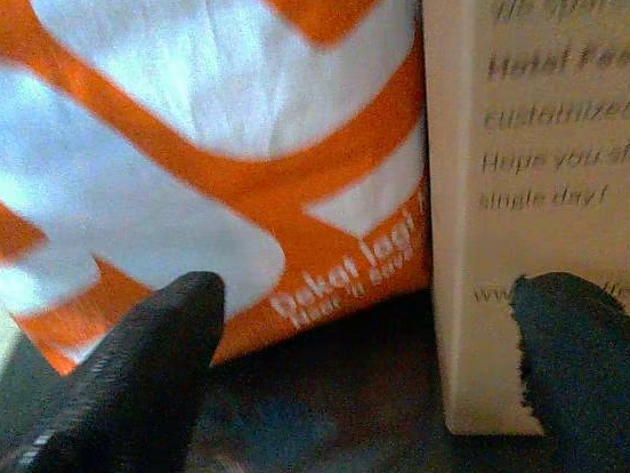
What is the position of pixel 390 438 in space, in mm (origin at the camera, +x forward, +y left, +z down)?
(270, -45, 119)

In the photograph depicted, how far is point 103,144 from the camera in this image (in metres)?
0.197

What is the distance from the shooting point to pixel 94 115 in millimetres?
190

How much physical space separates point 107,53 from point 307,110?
7.9 centimetres

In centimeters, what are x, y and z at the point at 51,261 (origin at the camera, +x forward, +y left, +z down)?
(23.4, 13.1, 1.2)

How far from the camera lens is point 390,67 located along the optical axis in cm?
20.8

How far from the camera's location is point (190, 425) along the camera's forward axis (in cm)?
8.0

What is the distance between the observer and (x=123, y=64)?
0.585 feet

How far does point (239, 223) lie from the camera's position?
0.230 m

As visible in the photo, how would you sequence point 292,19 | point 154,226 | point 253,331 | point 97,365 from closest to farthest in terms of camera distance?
point 97,365 → point 292,19 → point 154,226 → point 253,331

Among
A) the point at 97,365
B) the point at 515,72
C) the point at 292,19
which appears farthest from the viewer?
the point at 292,19

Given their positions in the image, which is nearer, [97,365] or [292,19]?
[97,365]

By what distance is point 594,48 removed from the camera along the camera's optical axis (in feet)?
0.326

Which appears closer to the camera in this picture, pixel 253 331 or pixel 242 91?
pixel 242 91

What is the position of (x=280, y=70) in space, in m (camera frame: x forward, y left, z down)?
(0.187, 0.014, -0.067)

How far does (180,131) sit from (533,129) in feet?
0.458

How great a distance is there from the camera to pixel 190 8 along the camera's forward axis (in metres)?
0.168

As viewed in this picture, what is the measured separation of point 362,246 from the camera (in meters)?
0.259

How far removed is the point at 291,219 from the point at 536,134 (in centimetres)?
14.0

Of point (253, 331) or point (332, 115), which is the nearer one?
point (332, 115)

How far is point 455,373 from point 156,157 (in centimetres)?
16.6

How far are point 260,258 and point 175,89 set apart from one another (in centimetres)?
9.7

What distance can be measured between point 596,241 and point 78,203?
207 millimetres
